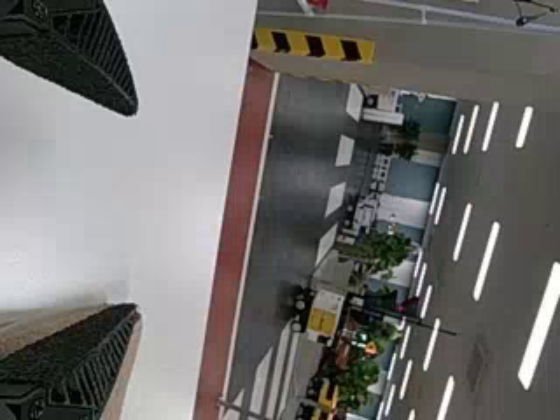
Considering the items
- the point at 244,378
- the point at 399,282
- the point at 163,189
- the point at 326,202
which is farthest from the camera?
the point at 399,282

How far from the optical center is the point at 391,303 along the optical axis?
21.742 feet

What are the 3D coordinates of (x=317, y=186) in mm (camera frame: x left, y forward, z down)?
(-565, 5667, -354)

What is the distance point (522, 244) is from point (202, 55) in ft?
17.15

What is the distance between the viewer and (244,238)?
332.8 cm

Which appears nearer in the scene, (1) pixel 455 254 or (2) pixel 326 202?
(2) pixel 326 202

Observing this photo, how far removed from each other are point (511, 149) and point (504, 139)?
2.056ft

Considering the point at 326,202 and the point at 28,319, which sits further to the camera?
the point at 326,202

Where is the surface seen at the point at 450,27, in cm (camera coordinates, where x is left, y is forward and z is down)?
(-75.6, 164.8, -81.1)

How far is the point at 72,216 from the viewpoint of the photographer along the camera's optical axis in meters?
0.31

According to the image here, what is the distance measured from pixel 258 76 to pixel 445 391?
243.40 inches

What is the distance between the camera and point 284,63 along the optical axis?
2.40 meters

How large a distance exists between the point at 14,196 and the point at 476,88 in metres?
2.35

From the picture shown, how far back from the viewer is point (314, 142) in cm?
491.8

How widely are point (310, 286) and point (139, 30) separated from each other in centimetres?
642.1

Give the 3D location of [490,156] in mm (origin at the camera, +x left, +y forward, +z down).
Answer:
(-4078, 7204, -1034)

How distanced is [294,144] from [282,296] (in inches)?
83.38

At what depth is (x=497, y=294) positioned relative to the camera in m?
5.07

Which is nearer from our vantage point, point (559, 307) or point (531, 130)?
point (559, 307)

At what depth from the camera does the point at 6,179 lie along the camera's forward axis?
0.814 ft

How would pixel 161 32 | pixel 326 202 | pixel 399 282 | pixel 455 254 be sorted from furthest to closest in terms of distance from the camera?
pixel 399 282
pixel 455 254
pixel 326 202
pixel 161 32

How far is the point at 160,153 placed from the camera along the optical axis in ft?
1.29

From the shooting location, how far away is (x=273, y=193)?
151.33 inches
